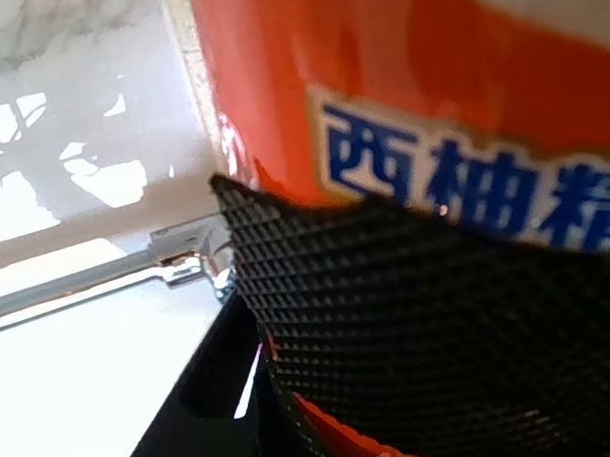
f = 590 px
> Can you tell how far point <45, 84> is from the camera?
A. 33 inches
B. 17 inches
B
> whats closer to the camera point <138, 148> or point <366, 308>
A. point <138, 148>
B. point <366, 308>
B
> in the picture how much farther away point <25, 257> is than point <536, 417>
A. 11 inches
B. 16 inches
B
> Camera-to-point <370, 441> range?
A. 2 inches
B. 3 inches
B
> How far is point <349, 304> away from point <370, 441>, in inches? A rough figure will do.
1 inch
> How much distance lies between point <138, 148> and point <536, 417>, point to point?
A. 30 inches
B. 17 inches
B
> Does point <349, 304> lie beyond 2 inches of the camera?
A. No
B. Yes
B
